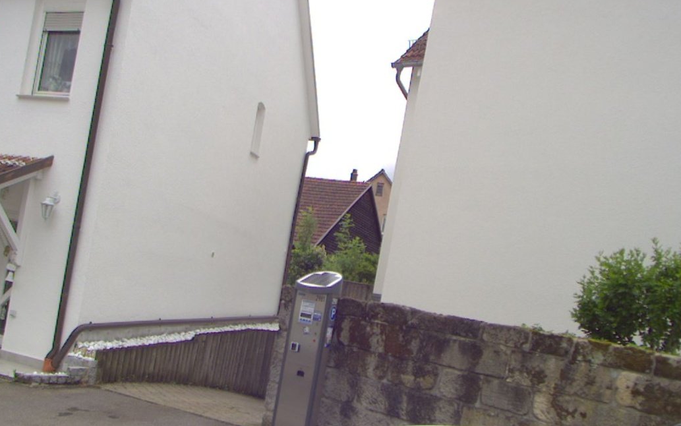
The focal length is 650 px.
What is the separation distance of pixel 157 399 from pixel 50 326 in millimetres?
2163

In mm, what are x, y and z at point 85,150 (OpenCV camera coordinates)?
(-3732, -867, 9401)

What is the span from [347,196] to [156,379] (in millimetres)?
22546

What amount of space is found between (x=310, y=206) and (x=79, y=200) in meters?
22.1

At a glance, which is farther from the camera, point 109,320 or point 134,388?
point 109,320

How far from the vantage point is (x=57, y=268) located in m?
9.16

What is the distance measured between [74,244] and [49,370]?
1761mm

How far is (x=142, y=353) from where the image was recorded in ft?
30.7

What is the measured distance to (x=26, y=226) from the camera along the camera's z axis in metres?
9.47

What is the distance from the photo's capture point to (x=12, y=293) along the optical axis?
9376 millimetres

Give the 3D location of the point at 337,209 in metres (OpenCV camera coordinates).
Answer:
(-0.21, -0.09, 30.56)

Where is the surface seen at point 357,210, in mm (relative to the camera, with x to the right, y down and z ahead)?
(746, -56, 31932)

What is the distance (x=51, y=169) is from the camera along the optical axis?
9.52 m

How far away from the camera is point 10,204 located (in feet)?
32.3

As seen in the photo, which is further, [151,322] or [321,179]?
[321,179]

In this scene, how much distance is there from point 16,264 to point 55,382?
230 cm

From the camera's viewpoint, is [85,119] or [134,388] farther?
[85,119]

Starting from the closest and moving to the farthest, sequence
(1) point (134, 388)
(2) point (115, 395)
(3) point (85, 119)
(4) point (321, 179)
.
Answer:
(2) point (115, 395)
(1) point (134, 388)
(3) point (85, 119)
(4) point (321, 179)

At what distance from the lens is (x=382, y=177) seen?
143 ft

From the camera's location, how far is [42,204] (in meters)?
9.21

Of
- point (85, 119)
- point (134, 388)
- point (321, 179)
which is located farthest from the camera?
point (321, 179)

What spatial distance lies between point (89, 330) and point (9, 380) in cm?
140

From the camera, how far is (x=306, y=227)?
26618 mm
